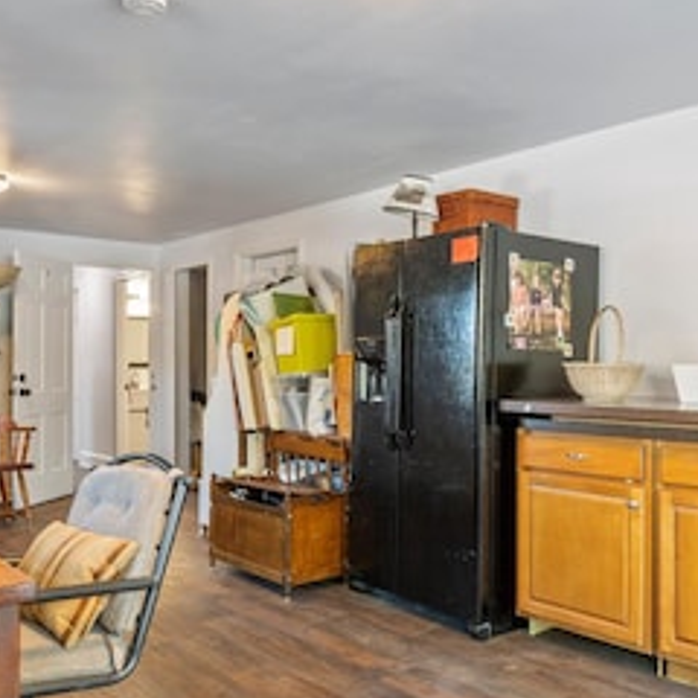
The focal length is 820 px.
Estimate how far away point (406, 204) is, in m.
4.336
